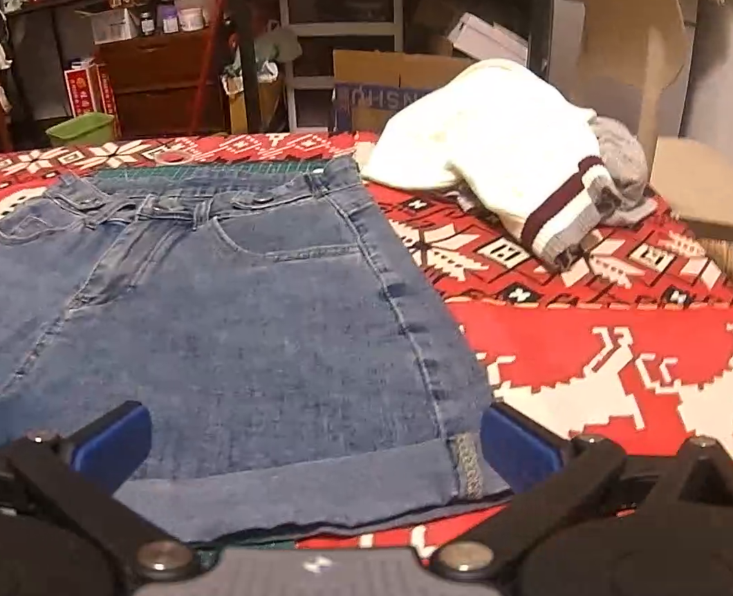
Operator: Pixel [558, 398]: more than 40 centimeters from the lens or not? Yes or no?
Robot: no
Operator: Please identify which of the turned-up hem at [463, 463] and the jeans at [197, 314] is nearest the camera.
Robot: the turned-up hem
Operator: What's the depth to the red cloth at [646, 356]?
Robot: about 28.6 centimeters
Operator: More than 38 centimeters between the camera and pixel [382, 407]? Yes or no?
Robot: no
Operator: Guess how far pixel [389, 31] is from the lens.
Robot: about 169.6 centimeters
Operator: i need the depth for the beige chair at [633, 38]
Robot: about 49.9 centimeters
